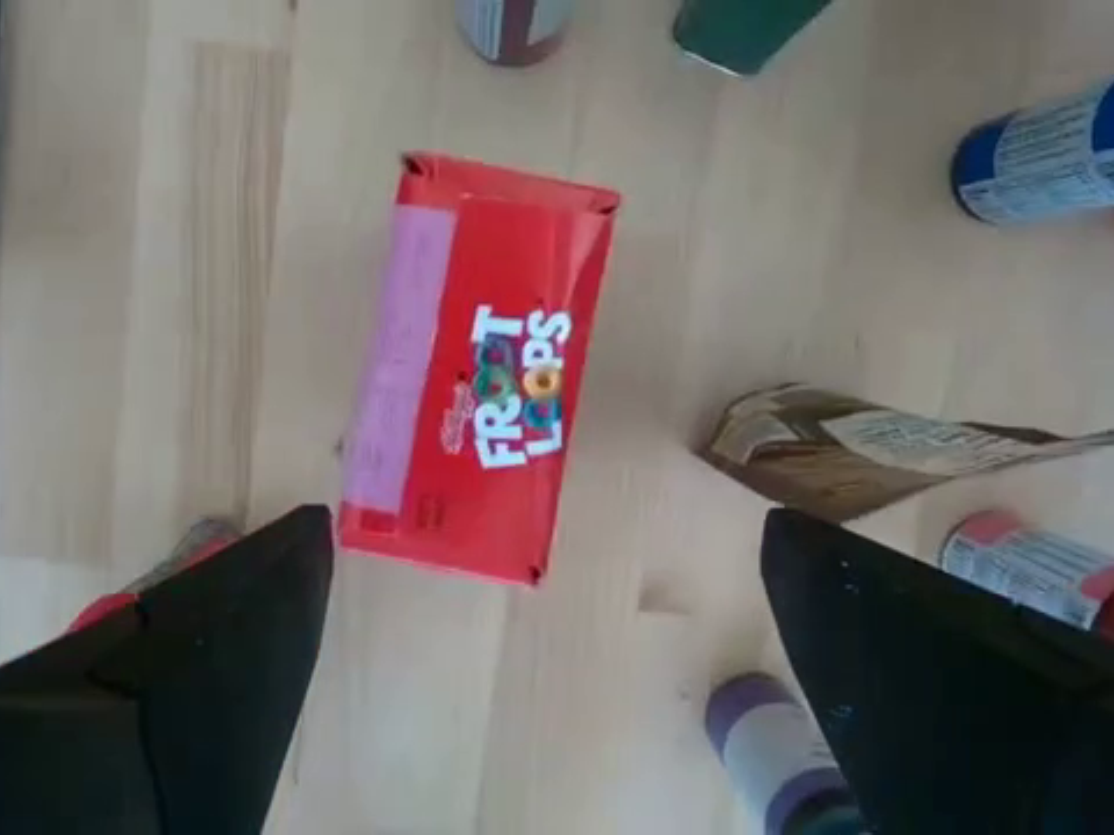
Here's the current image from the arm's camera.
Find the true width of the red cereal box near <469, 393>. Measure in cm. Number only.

3.7

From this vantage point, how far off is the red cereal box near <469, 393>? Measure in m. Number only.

0.132

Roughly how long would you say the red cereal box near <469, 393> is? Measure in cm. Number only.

7.1

